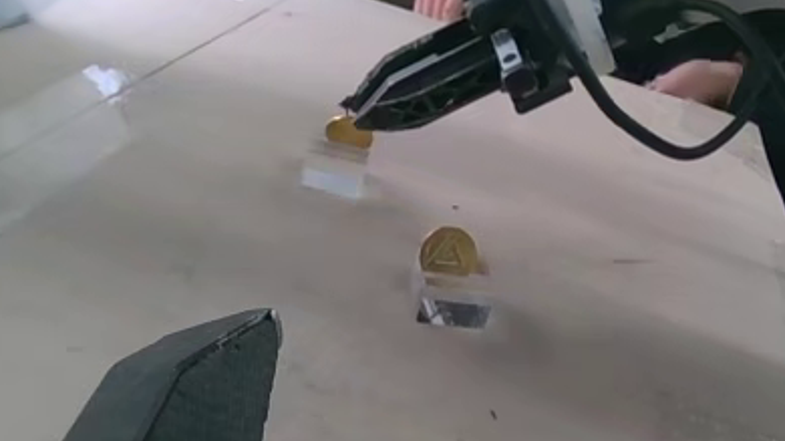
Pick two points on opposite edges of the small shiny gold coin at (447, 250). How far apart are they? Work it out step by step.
Real size: about 2.3 cm
Edges: (421, 250), (476, 250)
Apparent size = 476 - 421 = 55 px
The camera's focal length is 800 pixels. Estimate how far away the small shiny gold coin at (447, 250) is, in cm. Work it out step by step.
Distance from the camera = focal length * real size / apparent size = 800 * 2.3 / 55 = 33.5 cm
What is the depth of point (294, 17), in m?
0.55
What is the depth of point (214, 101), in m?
0.41
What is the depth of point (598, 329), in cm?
33.4
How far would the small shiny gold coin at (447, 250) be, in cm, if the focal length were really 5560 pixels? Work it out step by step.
Distance from the camera = focal length * real size / apparent size = 5560 * 2.3 / 55 = 232.5 cm
